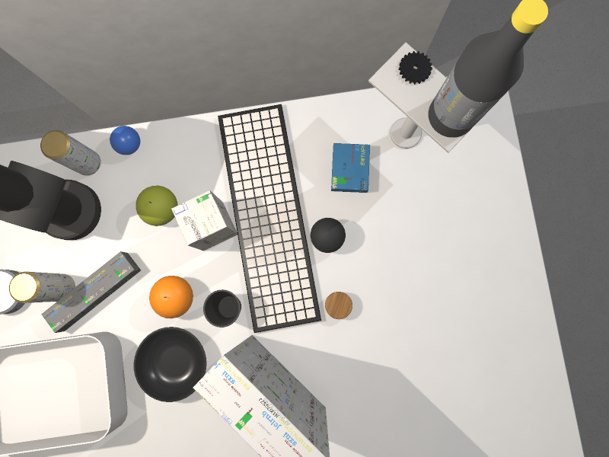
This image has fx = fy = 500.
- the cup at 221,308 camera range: 0.961 metres
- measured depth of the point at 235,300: 0.963 metres
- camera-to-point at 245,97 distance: 1.704 metres
